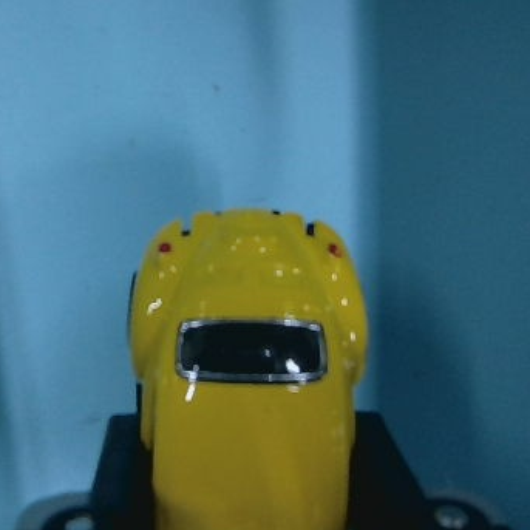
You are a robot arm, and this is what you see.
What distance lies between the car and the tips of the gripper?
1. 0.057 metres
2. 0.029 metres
1. 0.057 metres
